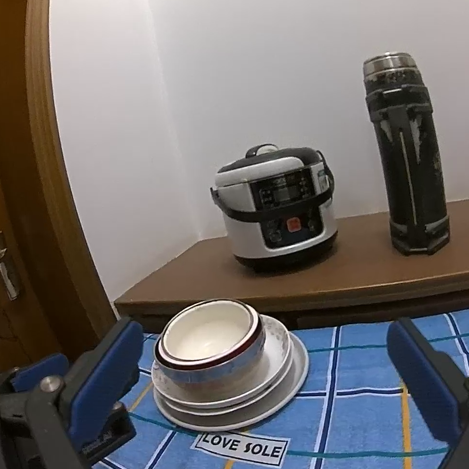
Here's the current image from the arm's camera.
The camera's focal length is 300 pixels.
Which of the tall black flask seen at (411, 158) or the rice cooker seen at (279, 215) would a right-to-left scan of the image pass over first?
The tall black flask.

If objects are stored in an array ordered by image column, with index 0 at the left, which gets the last index: the rice cooker seen at (279, 215) or the tall black flask seen at (411, 158)?
The tall black flask.

